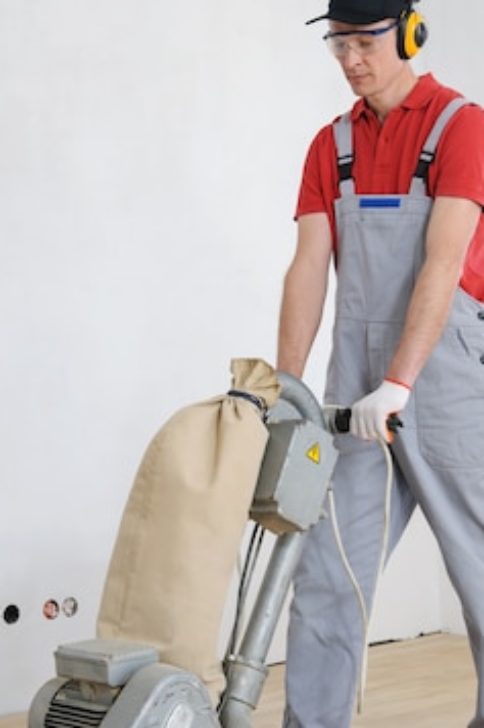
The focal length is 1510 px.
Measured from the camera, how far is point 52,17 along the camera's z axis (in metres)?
3.91

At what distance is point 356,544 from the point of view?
2.82 metres

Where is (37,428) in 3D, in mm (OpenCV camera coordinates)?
(-520, 164, 3841)

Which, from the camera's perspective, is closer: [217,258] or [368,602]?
[368,602]

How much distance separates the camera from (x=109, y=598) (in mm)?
2334

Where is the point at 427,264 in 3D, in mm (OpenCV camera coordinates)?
(323, -172, 2650)

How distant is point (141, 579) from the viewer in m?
2.29

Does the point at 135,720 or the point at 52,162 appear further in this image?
the point at 52,162

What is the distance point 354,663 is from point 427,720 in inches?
30.3

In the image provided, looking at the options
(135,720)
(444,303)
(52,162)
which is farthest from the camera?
(52,162)

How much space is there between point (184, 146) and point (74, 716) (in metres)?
2.30

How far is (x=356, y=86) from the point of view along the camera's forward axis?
2.78m

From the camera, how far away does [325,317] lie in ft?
14.9

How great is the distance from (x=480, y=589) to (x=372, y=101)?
0.92m

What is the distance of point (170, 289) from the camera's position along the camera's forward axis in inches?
164

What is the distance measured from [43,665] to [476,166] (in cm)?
185

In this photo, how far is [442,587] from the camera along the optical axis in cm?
484

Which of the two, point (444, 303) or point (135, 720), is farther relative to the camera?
point (444, 303)

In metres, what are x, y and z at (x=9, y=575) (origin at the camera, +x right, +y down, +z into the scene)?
(-0.58, 0.53, 3.77)

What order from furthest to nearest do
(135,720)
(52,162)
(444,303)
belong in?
(52,162) → (444,303) → (135,720)

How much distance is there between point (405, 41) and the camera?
273 cm

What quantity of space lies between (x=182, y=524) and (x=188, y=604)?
12cm

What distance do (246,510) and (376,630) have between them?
2.39m
